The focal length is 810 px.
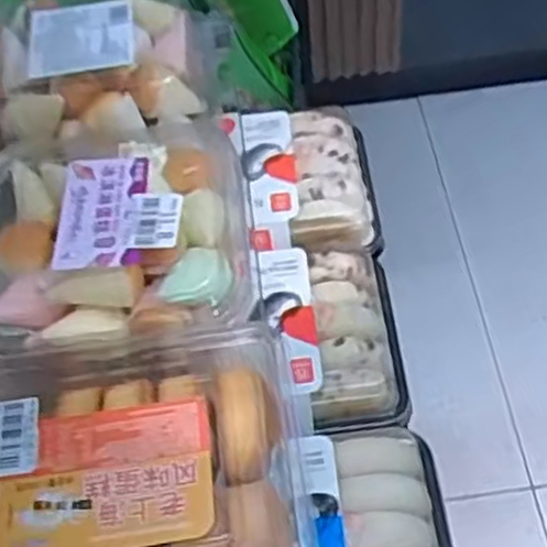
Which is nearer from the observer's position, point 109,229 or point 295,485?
point 109,229

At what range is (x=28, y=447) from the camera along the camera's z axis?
386 mm

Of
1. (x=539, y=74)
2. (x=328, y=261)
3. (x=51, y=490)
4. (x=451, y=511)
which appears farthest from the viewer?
(x=539, y=74)

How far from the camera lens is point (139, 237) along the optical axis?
43.8 centimetres

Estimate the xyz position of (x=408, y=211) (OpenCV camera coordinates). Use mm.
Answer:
(297, -135, 1775)

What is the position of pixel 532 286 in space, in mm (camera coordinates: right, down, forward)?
(610, 31, 1892)

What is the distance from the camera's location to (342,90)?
165.5 centimetres

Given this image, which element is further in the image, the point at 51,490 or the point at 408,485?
the point at 408,485

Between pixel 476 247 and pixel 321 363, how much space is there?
132.6 cm

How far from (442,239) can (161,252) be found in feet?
4.72

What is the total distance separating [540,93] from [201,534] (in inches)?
63.73

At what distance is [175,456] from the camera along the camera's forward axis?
377 millimetres

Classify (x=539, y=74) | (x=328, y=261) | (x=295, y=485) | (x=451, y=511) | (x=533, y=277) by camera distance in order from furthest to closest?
(x=533, y=277)
(x=539, y=74)
(x=451, y=511)
(x=328, y=261)
(x=295, y=485)

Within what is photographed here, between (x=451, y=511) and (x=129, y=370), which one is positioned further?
(x=451, y=511)

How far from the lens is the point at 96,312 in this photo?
44.7cm

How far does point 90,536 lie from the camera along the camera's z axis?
359 mm

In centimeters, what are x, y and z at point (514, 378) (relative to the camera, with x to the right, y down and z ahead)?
(57.5, 24.9, 190.9)

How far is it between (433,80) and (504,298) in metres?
0.53

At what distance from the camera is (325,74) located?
1.57 m

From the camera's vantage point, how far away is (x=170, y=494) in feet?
1.21

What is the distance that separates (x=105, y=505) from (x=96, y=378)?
0.233 feet

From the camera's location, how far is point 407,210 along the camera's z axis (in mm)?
1773

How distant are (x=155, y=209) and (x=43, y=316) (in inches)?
3.34
